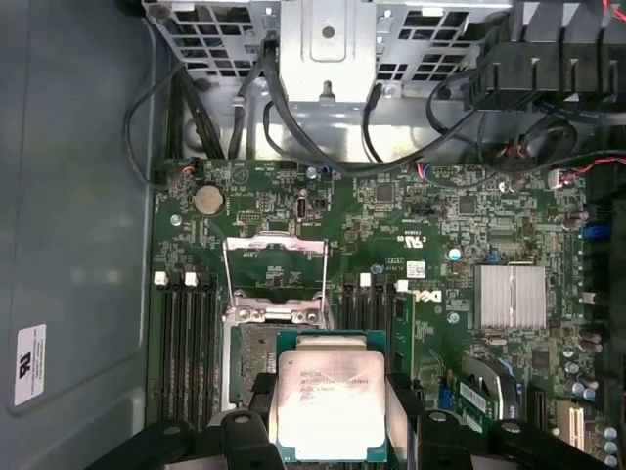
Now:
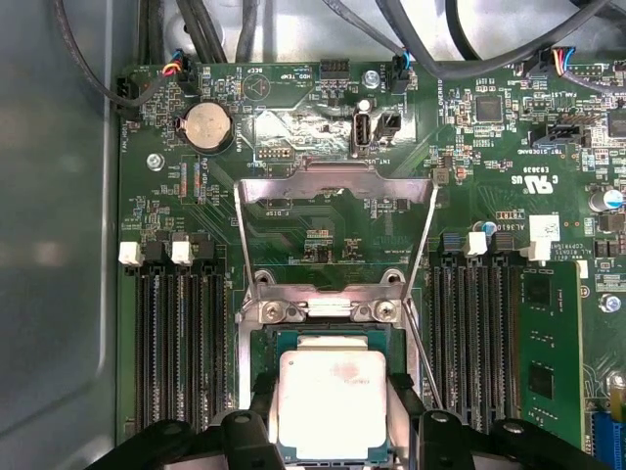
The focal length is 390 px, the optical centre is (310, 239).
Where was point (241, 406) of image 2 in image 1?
[223, 372]
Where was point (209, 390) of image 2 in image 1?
[204, 361]
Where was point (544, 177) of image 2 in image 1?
[417, 237]
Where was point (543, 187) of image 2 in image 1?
[416, 244]
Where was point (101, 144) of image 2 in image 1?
[143, 210]
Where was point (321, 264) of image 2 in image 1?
[275, 287]
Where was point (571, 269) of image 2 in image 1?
[411, 298]
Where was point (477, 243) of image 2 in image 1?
[365, 279]
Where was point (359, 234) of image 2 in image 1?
[300, 269]
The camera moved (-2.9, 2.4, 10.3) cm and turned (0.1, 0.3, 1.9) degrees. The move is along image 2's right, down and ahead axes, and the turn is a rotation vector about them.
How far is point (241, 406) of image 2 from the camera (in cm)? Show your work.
Same point in image 1: (223, 372)
Lens distortion: small
Without the rotation = (223, 372) rotated by (-0.1, -0.3, -1.9) degrees = (225, 376)
Disparity in y = 376 − 406 = -30 px
Pixels from centre = 376 − 239 = 137 px
Depth = (focal length × move down − pixels from centre × move ahead) ÷ disparity = (390 × 2.4 − 137 × 10.3) ÷ (-30) = (936 − 1411.1) ÷ (-30) = -475.1 ÷ (-30) = 15.8 cm
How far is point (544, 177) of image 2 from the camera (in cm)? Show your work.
Same point in image 1: (417, 237)
Lens distortion: small
Without the rotation = (417, 237) rotated by (-0.1, -0.3, -1.9) degrees = (415, 234)
Disparity in x = 415 − 544 = -129 px
Pixels from centre = 415 − 310 = 105 px
Depth = (focal length × move right − pixels from centre × move ahead) ÷ disparity = (390 × (-2.9) − 105 × 10.3) ÷ (-129) = (-1131 − 1081.5) ÷ (-129) = -2212.5 ÷ (-129) = 17.2 cm
